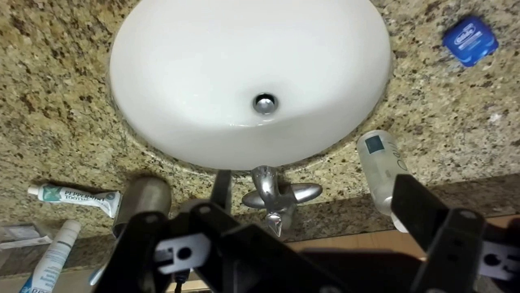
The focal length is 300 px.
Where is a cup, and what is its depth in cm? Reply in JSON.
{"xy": [148, 193], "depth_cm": 52.9}
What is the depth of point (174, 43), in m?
0.40
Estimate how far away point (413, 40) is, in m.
0.38
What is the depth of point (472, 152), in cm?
51.4
